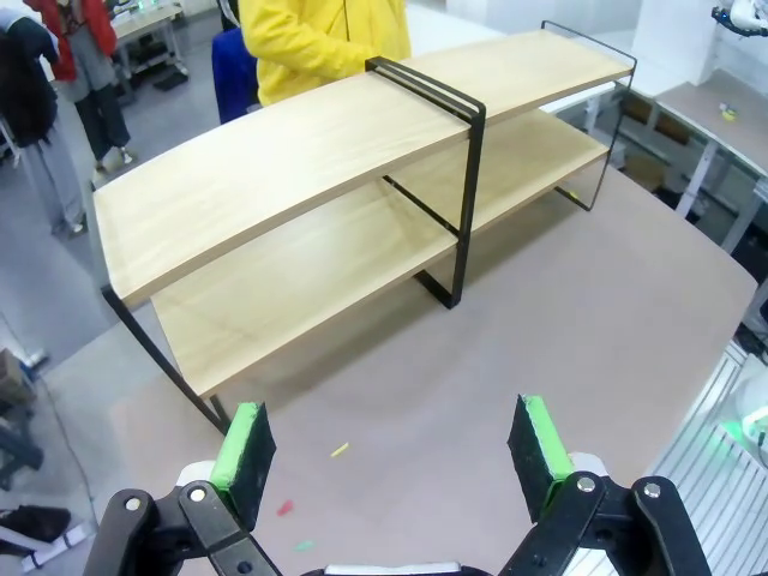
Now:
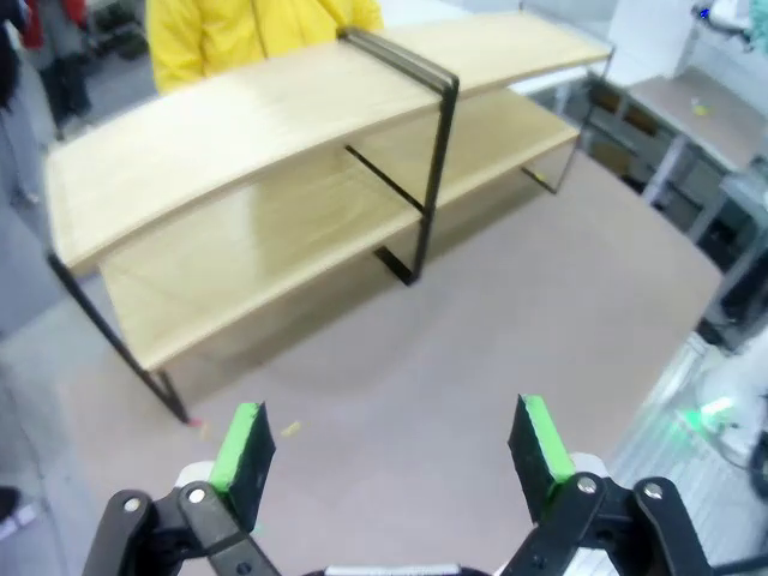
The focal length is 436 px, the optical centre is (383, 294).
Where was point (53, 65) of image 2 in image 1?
[88, 97]
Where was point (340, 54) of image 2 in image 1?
[370, 86]
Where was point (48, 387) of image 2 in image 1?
[95, 412]
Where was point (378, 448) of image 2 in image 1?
[422, 466]
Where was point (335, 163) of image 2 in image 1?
[373, 193]
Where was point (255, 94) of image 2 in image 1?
[292, 130]
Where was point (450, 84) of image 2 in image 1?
[477, 112]
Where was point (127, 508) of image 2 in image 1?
on the gripper
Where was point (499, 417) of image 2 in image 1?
hidden
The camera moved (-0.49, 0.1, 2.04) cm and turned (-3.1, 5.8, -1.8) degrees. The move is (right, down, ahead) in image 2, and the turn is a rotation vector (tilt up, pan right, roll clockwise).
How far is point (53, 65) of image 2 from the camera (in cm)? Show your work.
In image 1: (88, 97)
Lens distortion: too large to triangulate
Depth ≈ 156.2 cm
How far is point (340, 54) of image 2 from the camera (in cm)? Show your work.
In image 1: (370, 86)
Lens distortion: too large to triangulate
Depth ≈ 48.3 cm
